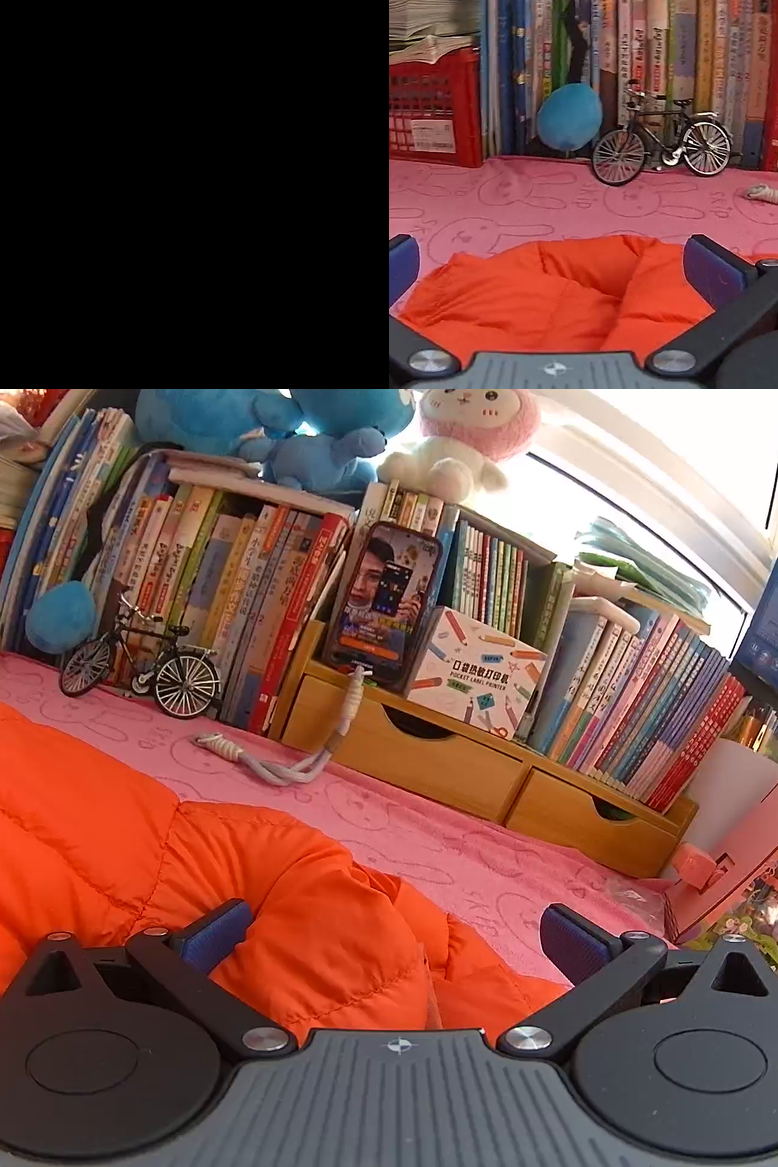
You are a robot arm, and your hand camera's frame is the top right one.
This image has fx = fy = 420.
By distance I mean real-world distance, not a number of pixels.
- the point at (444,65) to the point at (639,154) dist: 9.3 inches.
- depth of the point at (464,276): 8.2 inches.
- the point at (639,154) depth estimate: 17.0 inches.
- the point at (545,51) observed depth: 17.2 inches.
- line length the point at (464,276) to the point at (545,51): 12.0 inches.
